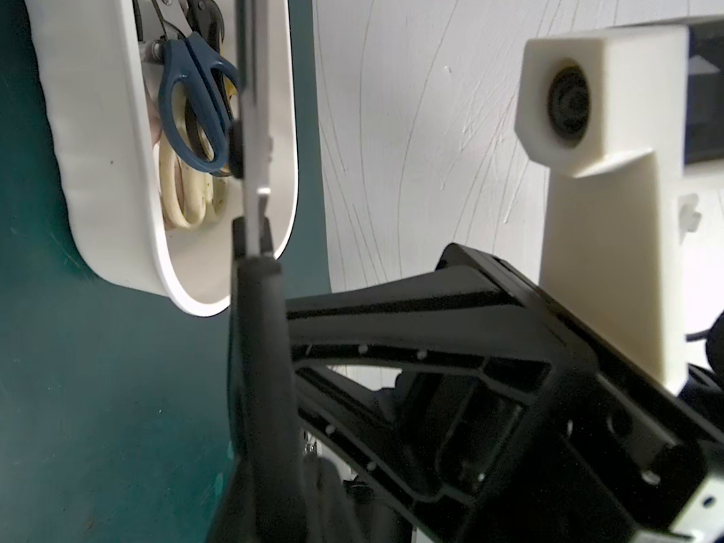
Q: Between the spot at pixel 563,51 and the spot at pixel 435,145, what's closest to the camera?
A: the spot at pixel 563,51
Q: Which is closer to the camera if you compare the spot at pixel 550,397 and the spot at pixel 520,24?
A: the spot at pixel 550,397
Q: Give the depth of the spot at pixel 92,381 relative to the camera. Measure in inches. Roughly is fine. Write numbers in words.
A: nine inches
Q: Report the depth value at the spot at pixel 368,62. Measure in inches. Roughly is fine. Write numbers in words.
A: twenty-two inches
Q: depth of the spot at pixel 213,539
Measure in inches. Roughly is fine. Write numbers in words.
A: three inches
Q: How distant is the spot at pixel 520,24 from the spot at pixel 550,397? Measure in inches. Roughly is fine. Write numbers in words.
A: twenty inches
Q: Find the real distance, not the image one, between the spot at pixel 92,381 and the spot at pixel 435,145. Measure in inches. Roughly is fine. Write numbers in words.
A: nineteen inches
